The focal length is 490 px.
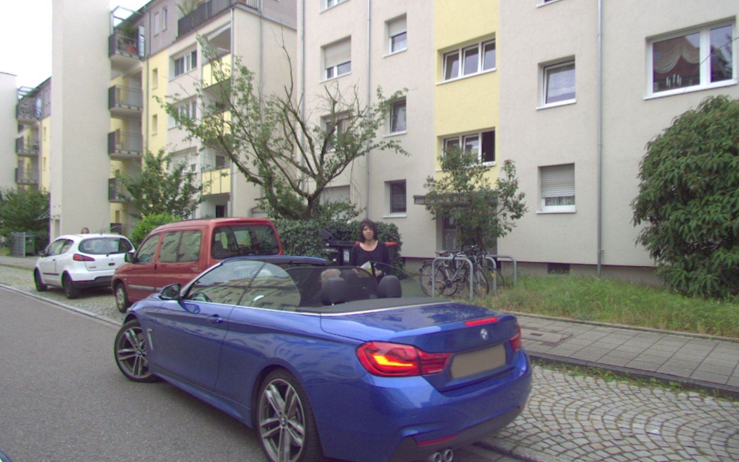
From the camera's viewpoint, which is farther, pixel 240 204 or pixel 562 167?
pixel 240 204

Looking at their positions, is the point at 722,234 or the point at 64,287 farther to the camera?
the point at 64,287

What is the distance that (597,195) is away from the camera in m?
11.9

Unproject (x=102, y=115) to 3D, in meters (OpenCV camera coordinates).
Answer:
(-16.45, -6.98, 30.94)

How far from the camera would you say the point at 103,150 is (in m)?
31.0

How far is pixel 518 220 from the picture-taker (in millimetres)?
13410

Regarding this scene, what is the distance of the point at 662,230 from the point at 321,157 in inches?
392

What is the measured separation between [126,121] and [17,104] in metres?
23.3

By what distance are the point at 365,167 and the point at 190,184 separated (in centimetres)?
1333

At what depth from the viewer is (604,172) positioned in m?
11.8

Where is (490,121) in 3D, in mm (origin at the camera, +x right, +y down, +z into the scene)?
(3534, -3104, 14007)

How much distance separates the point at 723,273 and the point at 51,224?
134 ft

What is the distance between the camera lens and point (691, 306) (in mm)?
6708

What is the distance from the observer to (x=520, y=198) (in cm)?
1123

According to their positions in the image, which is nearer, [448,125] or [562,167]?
[562,167]

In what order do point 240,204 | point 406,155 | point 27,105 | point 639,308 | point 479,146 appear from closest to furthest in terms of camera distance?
point 639,308
point 479,146
point 406,155
point 240,204
point 27,105

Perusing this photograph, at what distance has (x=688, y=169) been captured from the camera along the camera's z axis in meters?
7.81

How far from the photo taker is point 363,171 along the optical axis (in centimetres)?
1764

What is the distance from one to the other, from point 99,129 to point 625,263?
3062 centimetres

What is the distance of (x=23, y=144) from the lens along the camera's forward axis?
171 ft

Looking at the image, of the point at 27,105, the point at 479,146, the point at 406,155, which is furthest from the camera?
the point at 27,105

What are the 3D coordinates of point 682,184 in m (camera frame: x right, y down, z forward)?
(5.33, -0.77, 8.06)

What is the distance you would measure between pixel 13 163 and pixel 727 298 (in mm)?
56767
